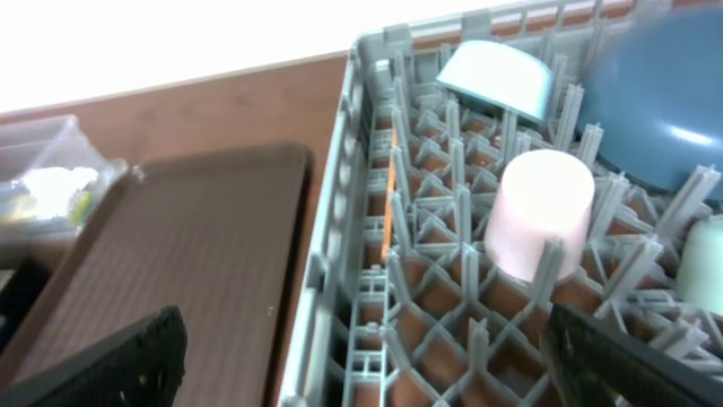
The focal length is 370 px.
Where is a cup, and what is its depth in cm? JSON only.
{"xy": [540, 209], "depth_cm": 23.6}
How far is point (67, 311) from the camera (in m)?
0.413
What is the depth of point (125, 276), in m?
0.426
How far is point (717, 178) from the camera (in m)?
0.239
